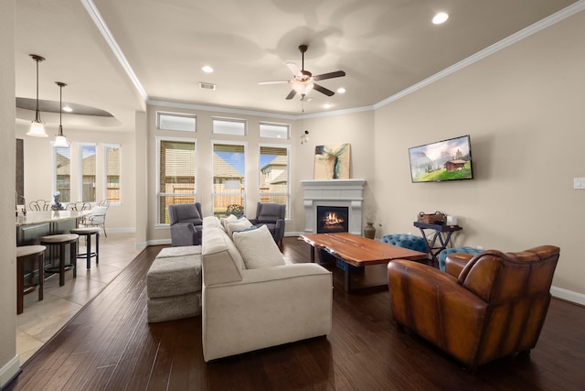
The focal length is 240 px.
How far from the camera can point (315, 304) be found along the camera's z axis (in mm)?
1945

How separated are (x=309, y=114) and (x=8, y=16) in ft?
18.4

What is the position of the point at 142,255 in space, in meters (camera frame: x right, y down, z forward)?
(-2.95, 1.17, 4.77)

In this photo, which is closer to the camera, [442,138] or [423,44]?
[423,44]

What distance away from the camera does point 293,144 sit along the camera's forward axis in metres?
6.74

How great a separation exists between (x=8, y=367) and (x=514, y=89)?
5.80 m

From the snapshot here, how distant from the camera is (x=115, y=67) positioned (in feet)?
11.7

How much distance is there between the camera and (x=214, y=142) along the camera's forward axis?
6133 mm

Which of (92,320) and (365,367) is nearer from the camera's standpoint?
(365,367)

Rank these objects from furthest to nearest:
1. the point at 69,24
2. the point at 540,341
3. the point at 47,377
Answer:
the point at 69,24 → the point at 540,341 → the point at 47,377

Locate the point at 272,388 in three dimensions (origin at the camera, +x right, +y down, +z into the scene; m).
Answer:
(-0.12, 1.20, 1.52)

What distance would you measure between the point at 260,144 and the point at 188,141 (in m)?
1.79

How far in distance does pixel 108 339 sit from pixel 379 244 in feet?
10.6

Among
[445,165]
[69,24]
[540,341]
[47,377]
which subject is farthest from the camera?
[445,165]

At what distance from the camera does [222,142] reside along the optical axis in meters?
6.22

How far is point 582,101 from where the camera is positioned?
9.00ft

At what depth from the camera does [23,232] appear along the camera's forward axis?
299 cm

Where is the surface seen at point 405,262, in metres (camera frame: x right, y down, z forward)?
(0.97, 0.57, 2.09)

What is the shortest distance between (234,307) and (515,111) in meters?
4.29

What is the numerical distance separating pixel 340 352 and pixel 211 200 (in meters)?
5.01

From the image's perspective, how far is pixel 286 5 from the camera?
2768mm

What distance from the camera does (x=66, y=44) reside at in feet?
9.70

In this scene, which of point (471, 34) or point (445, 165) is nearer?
point (471, 34)
